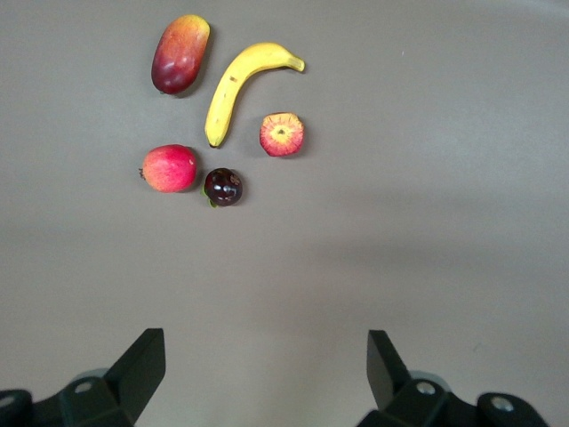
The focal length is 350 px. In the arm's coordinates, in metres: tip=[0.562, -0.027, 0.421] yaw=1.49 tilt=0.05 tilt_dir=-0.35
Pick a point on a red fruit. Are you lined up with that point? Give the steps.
Red fruit: at (169, 165)
Where the gripper would land: (285, 218)
Error right in the picture ≈ -0.165 m
Error up in the picture ≈ 0.093 m
Picture right, in the arm's axes = (cos(yaw), sin(yaw)) = (cos(1.49), sin(1.49)) = (0.081, 0.997)
Picture up, in the arm's axes = (-sin(yaw), cos(yaw)) = (-0.997, 0.081)
Move = error right · picture right + error up · picture up = -0.165 · (0.081, 0.997) + 0.093 · (-0.997, 0.081) = (-0.106, -0.157) m
New position = tip + move = (0.562, -0.027) + (-0.106, -0.157) = (0.456, -0.184) m
Distance to move = √((-0.106)² + (-0.157)²) = 0.189 m
Lined up (within 0.02 m)? 0.189 ≥ 0.02, so no
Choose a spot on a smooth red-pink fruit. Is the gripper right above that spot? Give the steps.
Smooth red-pink fruit: at (281, 135)
Where the gripper would land: (285, 218)
Error right in the picture ≈ -0.001 m
Error up in the picture ≈ 0.131 m
Picture right, in the arm's axes = (cos(yaw), sin(yaw)) = (cos(1.49), sin(1.49)) = (0.081, 0.997)
Picture up, in the arm's axes = (-sin(yaw), cos(yaw)) = (-0.997, 0.081)
Move = error right · picture right + error up · picture up = -0.001 · (0.081, 0.997) + 0.131 · (-0.997, 0.081) = (-0.131, 0.010) m
New position = tip + move = (0.562, -0.027) + (-0.131, 0.010) = (0.431, -0.017) m
Distance to move = √((-0.131)² + 0.010²) = 0.131 m
Lined up (within 0.02 m)? 0.131 ≥ 0.02, so no
